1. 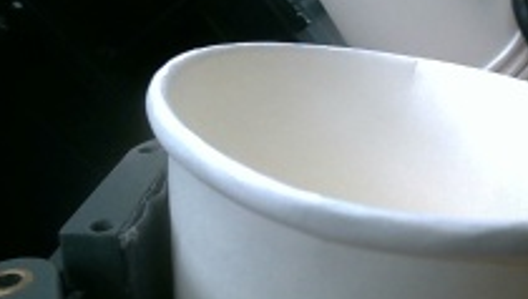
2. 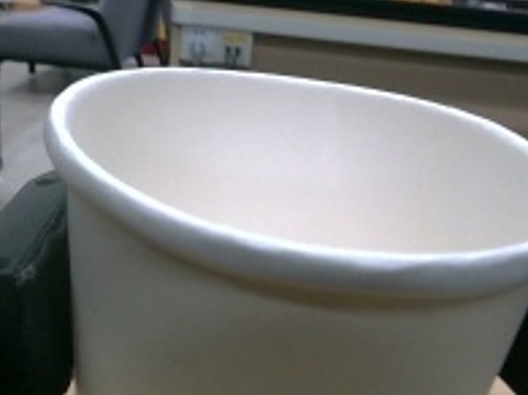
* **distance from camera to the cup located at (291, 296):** 2 inches
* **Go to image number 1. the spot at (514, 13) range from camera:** 8 inches
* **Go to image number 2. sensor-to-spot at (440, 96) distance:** 58 inches
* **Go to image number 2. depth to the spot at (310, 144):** 5 inches
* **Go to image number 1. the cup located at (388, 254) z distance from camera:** 2 inches
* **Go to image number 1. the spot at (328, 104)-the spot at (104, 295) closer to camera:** the spot at (104, 295)
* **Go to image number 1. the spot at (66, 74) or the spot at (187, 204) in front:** the spot at (187, 204)
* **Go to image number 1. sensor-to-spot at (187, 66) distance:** 3 inches
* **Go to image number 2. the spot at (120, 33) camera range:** 126 inches
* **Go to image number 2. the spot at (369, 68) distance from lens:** 57 inches
